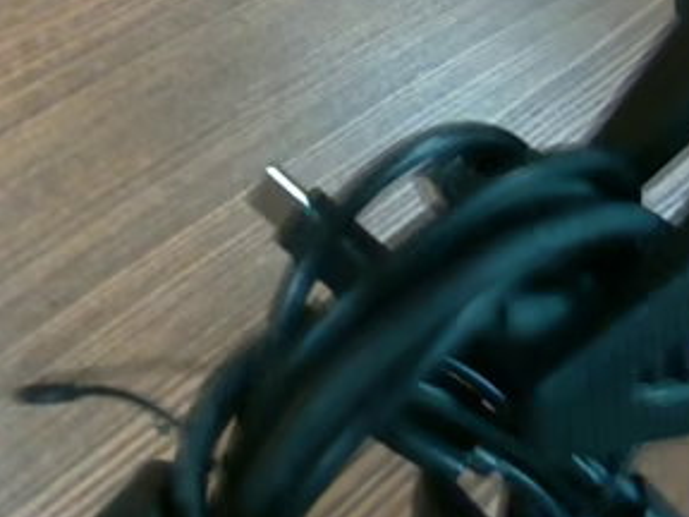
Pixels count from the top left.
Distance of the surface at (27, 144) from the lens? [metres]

About 0.273 metres from the camera.

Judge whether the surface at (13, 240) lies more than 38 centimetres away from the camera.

Nope.

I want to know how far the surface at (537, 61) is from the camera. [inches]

It's 14.4 inches away.

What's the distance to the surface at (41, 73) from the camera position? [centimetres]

Close to 27.7 centimetres.

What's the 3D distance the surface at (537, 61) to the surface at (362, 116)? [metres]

~0.097 metres

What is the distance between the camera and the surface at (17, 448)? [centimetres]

Its depth is about 26.2 centimetres.

